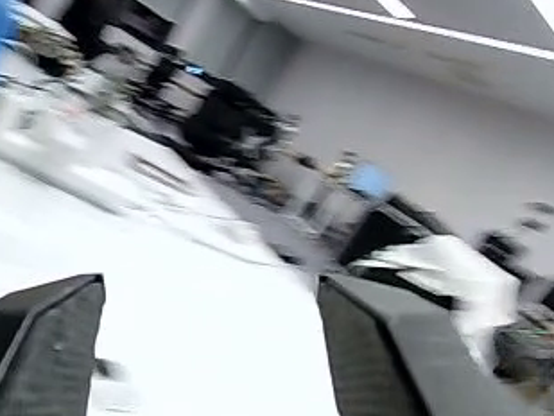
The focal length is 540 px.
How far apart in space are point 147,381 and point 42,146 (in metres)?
0.412

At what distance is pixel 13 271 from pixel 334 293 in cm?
39.2

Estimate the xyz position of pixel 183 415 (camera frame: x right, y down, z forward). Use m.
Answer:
(-0.066, 0.148, 0.372)

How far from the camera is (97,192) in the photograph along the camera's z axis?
68.8cm

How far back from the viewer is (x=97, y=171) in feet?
2.388

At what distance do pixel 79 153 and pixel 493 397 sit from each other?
0.709 m

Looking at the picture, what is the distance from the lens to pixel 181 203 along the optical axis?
3.157 feet

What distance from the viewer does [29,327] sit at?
0.066 meters

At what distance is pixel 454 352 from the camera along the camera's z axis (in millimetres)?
69

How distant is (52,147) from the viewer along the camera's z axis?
67.5 cm

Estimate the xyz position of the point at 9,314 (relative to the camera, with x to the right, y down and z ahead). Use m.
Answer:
(-0.035, 0.014, 0.068)

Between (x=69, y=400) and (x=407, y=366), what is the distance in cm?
5.0

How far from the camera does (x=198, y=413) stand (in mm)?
386

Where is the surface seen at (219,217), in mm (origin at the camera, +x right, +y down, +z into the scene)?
(-112, 20, 1049)

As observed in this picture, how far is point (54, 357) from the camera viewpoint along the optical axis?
0.235 ft

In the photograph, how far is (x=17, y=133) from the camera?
668 millimetres
